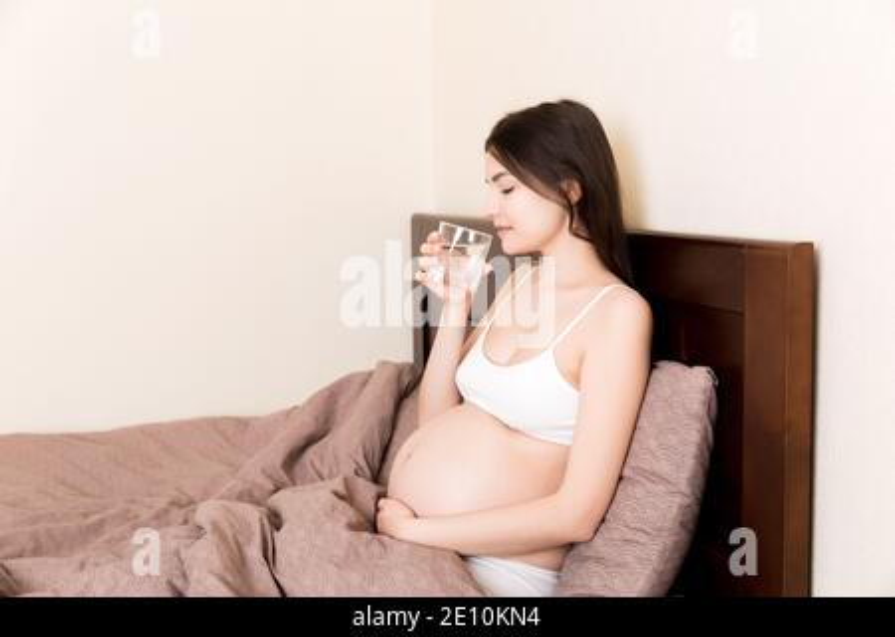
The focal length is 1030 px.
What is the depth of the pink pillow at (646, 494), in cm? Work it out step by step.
Endpoints: (710, 368), (606, 596)
Actual span ~ 31.4 cm
Span in pixels = sqrt((710 - 606)**2 + (596 - 368)**2) = 251 px
Distance from the camera = focal length * actual span / span in pixels = 1030 * 31.4 / 251 = 128.9 cm
